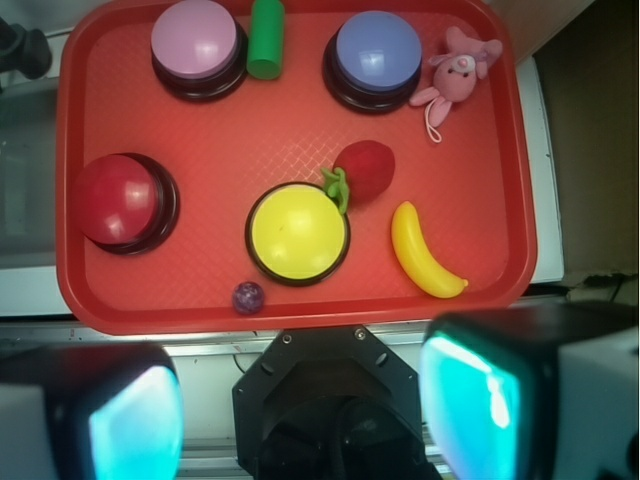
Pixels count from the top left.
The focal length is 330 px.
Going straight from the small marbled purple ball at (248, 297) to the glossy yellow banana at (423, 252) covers 0.144 m.
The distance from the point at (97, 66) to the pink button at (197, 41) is 0.106 m.
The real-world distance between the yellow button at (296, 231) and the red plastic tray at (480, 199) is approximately 0.174 m.
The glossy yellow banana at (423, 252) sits 0.261 m from the camera.
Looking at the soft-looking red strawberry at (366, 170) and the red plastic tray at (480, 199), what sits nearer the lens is the soft-looking red strawberry.
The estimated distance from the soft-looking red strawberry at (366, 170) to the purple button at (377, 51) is 0.102 m.
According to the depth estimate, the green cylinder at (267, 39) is 0.270 m from the camera.
